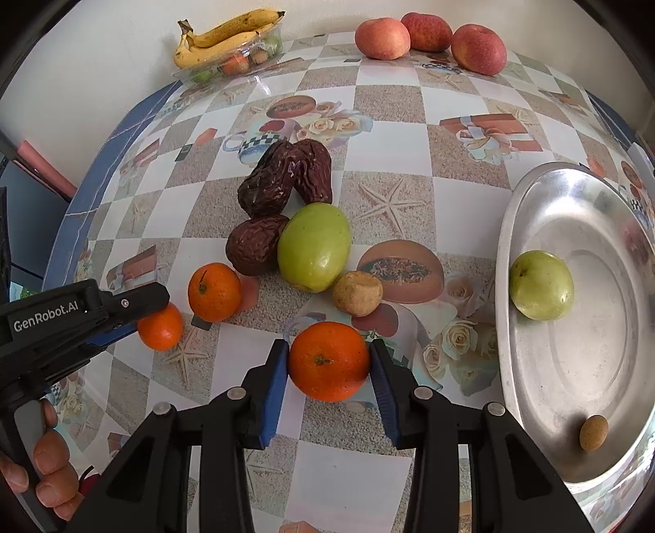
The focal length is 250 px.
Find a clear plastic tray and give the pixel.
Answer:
[229,61]

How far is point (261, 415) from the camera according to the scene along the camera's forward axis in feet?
0.219

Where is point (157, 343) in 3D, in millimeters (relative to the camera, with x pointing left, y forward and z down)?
(109, 132, 40)

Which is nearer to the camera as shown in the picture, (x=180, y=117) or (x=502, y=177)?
(x=502, y=177)

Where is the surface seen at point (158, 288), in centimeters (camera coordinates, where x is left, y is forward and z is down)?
(10.3, 12.9, 0.4)

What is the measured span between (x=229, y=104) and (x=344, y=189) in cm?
21.4

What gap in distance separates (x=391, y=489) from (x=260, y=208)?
0.182 m

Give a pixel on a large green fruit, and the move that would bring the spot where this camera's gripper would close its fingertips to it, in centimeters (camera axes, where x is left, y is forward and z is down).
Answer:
[314,247], offset (0.7, -0.9, -5.3)

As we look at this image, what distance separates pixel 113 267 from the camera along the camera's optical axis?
0.198 meters

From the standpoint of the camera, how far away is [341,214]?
0.131 metres

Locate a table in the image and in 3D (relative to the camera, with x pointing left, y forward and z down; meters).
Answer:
(392,102), at (-0.060, 0.180, -0.162)

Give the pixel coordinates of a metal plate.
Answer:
[573,369]

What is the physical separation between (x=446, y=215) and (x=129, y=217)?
314 mm

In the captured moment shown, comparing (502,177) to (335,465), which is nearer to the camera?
(335,465)

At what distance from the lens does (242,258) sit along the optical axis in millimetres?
136

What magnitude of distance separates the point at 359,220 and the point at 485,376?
12.1 centimetres

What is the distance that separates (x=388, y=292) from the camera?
0.138m

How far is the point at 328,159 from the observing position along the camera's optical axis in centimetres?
15.3

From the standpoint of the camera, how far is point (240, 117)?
219mm

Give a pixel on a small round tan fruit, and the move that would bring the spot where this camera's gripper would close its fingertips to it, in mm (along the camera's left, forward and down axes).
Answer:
(357, 293), offset (-14, -9, -31)

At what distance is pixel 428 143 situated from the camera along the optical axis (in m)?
0.162
